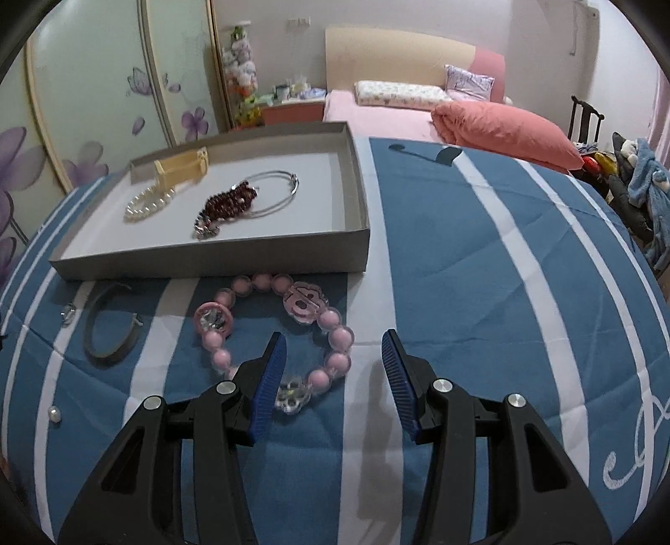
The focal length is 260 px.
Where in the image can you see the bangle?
(109, 331)

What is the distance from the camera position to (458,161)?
0.897 feet

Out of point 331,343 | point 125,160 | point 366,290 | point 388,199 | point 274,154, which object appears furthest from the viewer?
point 125,160

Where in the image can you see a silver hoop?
(277, 193)

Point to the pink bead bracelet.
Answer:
(304, 304)

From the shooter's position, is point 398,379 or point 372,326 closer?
point 398,379

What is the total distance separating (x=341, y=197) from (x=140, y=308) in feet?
0.607

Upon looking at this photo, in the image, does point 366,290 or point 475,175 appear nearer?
point 366,290

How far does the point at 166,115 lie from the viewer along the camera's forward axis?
105.7 centimetres

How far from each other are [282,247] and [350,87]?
2.034 meters

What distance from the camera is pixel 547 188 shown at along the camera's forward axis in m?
0.248

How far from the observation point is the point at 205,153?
26.3 cm

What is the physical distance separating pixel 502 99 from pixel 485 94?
0.759 ft

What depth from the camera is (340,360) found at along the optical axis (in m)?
0.118

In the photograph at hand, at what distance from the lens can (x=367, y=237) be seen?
140 mm

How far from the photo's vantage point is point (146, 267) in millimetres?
151

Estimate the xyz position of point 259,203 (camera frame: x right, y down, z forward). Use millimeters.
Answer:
(-66, -60, 215)

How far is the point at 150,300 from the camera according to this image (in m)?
0.153

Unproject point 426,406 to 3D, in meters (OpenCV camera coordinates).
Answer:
(0.029, 0.042, 0.069)

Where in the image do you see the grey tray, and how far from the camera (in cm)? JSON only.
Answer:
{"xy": [210, 262], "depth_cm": 15.0}

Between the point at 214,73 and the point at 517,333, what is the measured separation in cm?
234.5
